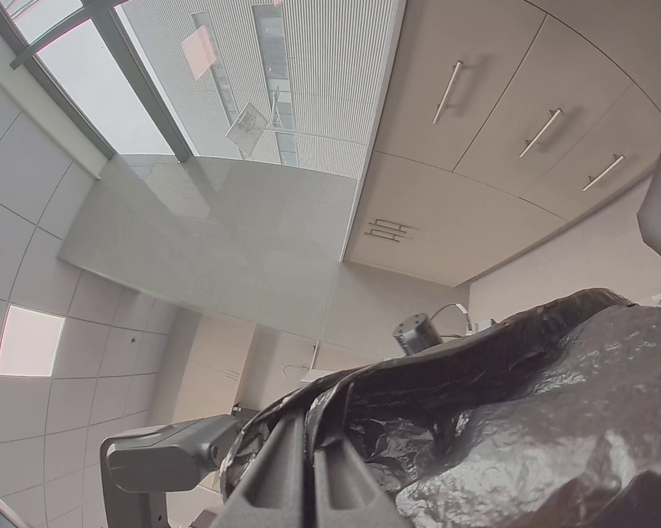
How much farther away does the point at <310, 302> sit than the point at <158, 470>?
1.12 m
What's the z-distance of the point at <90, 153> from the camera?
1.31 m
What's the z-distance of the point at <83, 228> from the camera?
1.26 m
